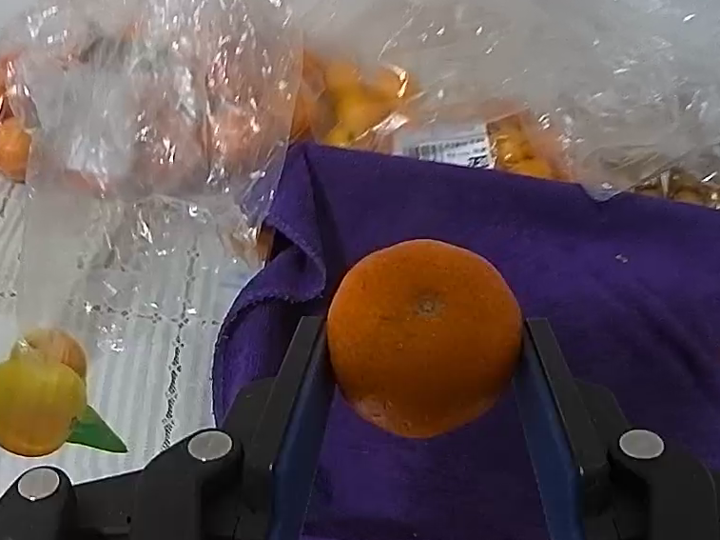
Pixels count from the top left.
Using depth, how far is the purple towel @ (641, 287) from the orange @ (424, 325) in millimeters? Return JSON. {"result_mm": 268}
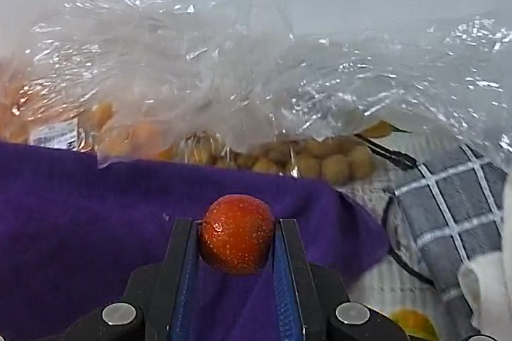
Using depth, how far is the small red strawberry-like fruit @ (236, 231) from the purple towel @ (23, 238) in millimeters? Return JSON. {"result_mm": 265}
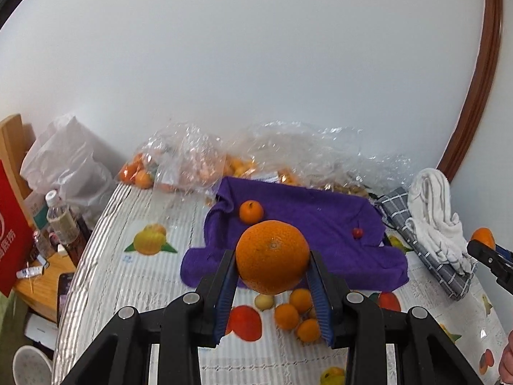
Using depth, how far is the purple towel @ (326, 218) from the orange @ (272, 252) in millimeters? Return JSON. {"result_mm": 359}
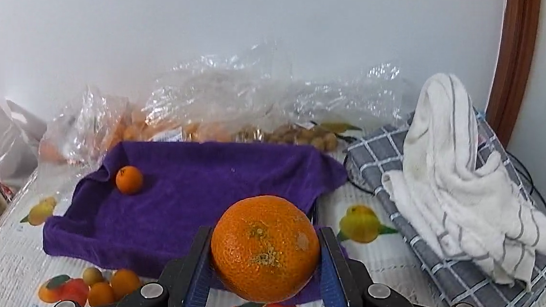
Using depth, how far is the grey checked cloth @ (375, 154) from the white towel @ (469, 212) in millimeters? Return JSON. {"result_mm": 163}
